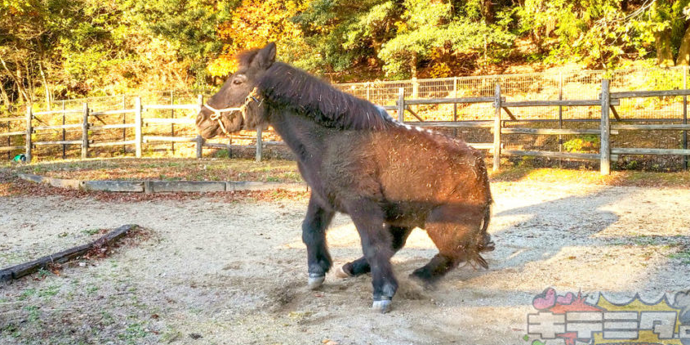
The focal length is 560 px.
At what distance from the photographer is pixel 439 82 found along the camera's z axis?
18.9 meters

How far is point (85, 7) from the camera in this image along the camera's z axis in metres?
31.2

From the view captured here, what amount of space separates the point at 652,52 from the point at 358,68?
1366 centimetres

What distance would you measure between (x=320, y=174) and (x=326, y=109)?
52cm

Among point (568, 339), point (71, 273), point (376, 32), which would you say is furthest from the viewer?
point (376, 32)

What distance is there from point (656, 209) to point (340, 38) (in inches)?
732

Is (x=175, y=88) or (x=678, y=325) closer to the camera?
(x=678, y=325)

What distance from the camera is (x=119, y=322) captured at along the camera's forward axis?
13.2 feet

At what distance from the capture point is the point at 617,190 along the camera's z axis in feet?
36.2

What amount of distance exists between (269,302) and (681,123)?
1365cm

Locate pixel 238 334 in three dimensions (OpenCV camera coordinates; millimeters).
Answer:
(-733, 1109, 3808)

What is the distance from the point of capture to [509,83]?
19.7 m

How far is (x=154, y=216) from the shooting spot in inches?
345

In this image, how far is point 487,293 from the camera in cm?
463

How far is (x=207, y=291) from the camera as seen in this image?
191 inches

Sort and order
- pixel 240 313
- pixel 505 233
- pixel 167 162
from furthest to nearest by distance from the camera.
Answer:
pixel 167 162, pixel 505 233, pixel 240 313

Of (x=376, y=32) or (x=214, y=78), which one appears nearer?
(x=376, y=32)

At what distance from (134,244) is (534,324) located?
4.77 metres

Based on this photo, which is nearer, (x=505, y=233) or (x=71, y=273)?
(x=71, y=273)

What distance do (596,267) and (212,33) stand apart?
84.8 ft

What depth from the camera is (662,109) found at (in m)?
15.6

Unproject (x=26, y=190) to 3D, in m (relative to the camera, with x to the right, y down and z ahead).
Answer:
(-6.78, 0.37, 11.73)

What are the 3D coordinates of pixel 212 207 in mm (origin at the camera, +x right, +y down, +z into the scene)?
(-2267, 593, 9496)
